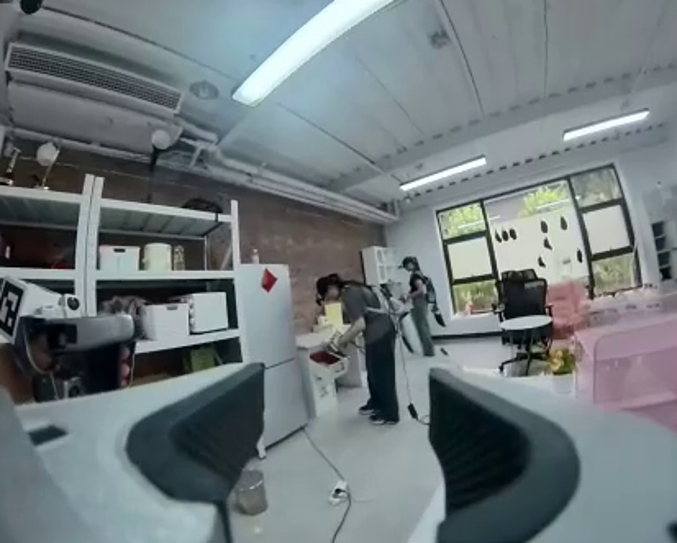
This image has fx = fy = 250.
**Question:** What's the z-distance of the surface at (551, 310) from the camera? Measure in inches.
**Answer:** Roughly 87.0 in

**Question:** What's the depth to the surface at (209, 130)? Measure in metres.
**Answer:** Roughly 2.049 m

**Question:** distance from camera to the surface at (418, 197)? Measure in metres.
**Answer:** Roughly 4.768 m

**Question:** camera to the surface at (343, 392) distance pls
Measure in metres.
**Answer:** Roughly 2.943 m

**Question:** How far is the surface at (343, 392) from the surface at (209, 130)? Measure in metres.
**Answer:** Roughly 3.281 m

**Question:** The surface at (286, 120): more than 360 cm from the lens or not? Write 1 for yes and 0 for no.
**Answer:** 0

